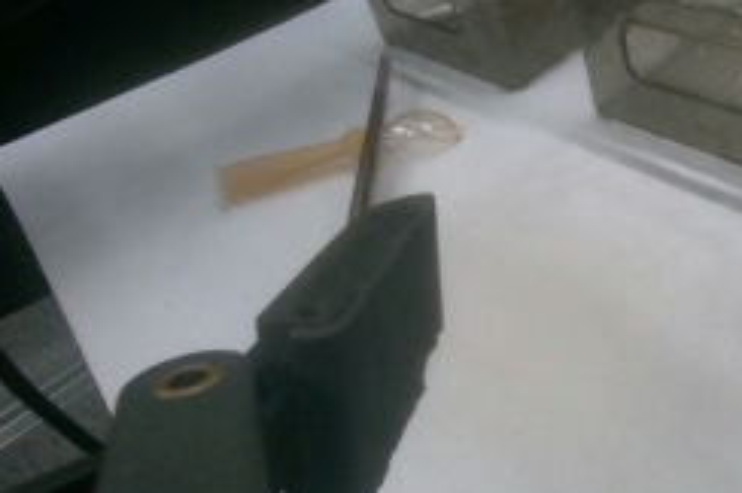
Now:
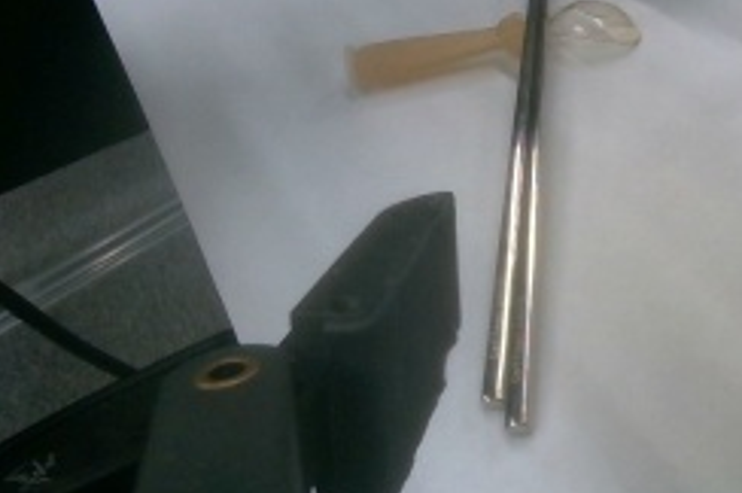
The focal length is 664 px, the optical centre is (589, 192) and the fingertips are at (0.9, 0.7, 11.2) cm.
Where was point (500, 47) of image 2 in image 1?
[346, 153]
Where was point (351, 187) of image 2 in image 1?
[221, 282]
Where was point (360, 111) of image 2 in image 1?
[228, 219]
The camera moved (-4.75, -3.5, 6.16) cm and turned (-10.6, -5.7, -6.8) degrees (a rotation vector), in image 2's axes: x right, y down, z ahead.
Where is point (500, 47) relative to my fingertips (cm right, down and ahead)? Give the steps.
Same point in image 1: (346, 153)
Lens distortion: small
Without the rotation = (346, 153) rotated by (10.6, 5.7, 6.8) degrees = (426, 5)
Shift in x = 426 - 500 = -74 px
Pixels from centre = 426 - 589 = -163 px
Depth = (focal length * move right - pixels from centre * move ahead) / shift = (664 * (-4.75) - (-163) * 6.16) / (-74) = (-3154 - (-1004.08)) / (-74) = -2149.92 / (-74) = 29.1 cm
Right of the camera = (x - centre x) * depth / focal length = (500 - 589) * 29.1 / 664 = -3.9 cm
Down from the camera = (y - centre y) * depth / focal length = (47 - 192) * 29.1 / 664 = -6.4 cm
Offset = (right, down, depth) - fingertips = (-3.9, -6.4, 29.1) - (0.9, 0.7, 11.2) = (-4.8, -7.1, 17.9) cm
If I closed now, would that point be between the fingertips? no
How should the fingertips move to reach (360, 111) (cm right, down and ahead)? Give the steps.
Same point in image 1: (228, 219)
Lens distortion: small
Without the rotation = (228, 219) rotated by (10.6, 5.7, 6.8) degrees = (311, 59)
Shift in y = 59 - 111 = -52 px
Pixels from centre = 59 - 192 = -133 px
Depth = (focal length * move down - pixels from centre * move ahead) / shift = (664 * (-3.5) - (-133) * 6.16) / (-52) = (-2324 - (-819.28)) / (-52) = -1504.72 / (-52) = 28.9 cm
Right of the camera = (x - centre x) * depth / focal length = (360 - 589) * 28.9 / 664 = -10.0 cm
Down from the camera = (y - centre y) * depth / focal length = (111 - 192) * 28.9 / 664 = -3.5 cm
Offset = (right, down, depth) - fingertips = (-10.0, -3.5, 28.9) - (0.9, 0.7, 11.2) = (-10.9, -4.2, 17.7) cm
If I closed now, would that point be between the fingertips? no
